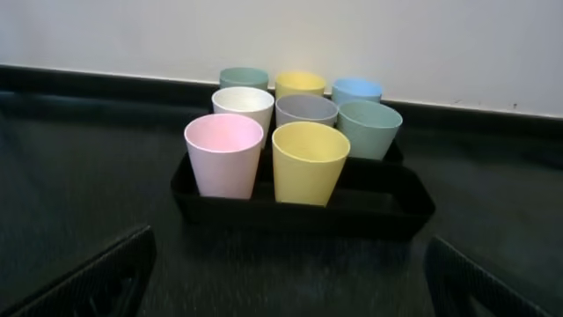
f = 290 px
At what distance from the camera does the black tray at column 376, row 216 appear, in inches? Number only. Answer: 10.6
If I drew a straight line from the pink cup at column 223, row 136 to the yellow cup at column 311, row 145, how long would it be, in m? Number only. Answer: 0.098
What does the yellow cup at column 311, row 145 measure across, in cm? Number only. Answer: 6.5
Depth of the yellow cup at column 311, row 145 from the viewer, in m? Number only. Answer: 0.318
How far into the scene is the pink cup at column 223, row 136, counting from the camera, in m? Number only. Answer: 0.318
